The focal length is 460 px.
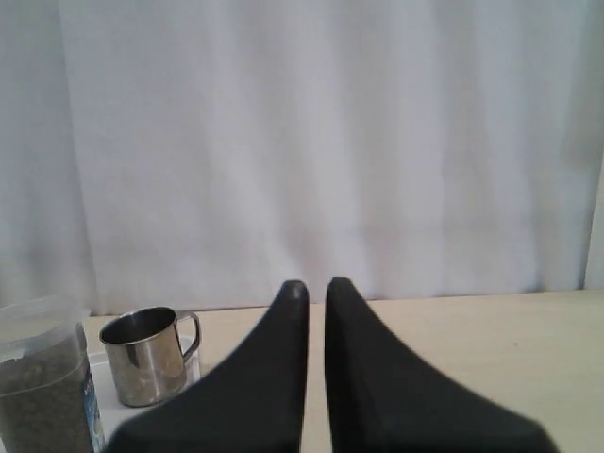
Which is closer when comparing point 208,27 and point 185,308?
point 208,27

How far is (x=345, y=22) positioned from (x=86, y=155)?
1.463 feet

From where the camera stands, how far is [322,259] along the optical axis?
2.522 ft

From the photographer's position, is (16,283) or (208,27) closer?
(208,27)

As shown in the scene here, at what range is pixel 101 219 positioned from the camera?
0.765 m

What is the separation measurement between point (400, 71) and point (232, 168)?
0.957 ft

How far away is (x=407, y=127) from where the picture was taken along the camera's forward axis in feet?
2.303

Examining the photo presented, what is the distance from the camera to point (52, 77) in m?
0.705

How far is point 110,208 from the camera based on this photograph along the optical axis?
75.9 centimetres

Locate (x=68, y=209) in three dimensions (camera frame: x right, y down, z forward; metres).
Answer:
(-0.379, 0.002, 0.764)

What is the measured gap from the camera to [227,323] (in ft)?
2.456

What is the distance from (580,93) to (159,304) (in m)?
0.739

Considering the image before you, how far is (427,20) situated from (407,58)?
0.056 meters

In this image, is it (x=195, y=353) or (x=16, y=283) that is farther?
(x=16, y=283)

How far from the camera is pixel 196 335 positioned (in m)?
0.634

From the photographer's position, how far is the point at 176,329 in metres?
0.566

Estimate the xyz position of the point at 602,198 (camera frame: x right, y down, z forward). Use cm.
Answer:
(46.1, -1.6, 71.8)
